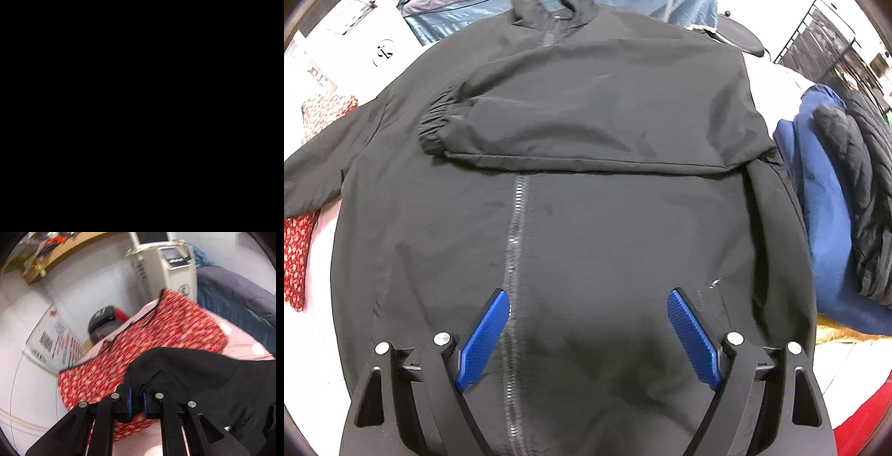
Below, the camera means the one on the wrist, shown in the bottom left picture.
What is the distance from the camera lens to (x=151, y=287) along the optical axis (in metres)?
0.728

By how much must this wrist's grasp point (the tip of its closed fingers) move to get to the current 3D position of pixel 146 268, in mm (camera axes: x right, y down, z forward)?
(62, -597, 469)

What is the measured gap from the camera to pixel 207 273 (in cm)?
73.1

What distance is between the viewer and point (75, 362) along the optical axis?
0.894 meters

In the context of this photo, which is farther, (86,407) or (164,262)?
(164,262)

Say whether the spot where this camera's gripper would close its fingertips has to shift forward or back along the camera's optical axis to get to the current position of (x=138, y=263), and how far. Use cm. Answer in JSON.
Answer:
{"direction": "forward", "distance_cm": 48.1}

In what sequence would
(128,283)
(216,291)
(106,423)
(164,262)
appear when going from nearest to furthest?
(106,423)
(164,262)
(216,291)
(128,283)

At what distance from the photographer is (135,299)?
3.898ft

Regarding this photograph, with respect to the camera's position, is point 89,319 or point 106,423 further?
point 89,319

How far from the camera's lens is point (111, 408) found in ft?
0.203

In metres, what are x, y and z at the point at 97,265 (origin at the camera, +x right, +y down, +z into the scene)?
(-0.403, -0.804, 0.743)

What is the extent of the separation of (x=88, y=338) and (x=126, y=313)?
1.963 ft

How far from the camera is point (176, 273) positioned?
0.563 metres

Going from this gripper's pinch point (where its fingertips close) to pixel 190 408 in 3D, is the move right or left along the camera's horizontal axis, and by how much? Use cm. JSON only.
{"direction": "right", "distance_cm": 3.6}

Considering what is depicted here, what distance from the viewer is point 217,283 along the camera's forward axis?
64.9 cm

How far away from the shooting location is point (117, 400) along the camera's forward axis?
7.3cm

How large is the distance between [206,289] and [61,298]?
1552 mm

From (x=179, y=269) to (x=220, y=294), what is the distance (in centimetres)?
53.8

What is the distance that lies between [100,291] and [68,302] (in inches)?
15.09

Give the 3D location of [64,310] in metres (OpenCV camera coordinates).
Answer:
(-0.830, -0.425, 0.926)

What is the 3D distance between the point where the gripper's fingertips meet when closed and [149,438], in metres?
0.232

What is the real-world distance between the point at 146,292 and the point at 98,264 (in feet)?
1.879

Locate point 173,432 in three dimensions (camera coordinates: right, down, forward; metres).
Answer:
(0.019, 0.045, 0.041)

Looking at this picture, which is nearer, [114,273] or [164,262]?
[164,262]

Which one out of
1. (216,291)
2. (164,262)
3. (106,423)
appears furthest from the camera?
(216,291)

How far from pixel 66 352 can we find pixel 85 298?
59.6 cm

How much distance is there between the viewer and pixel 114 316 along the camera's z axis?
0.935m
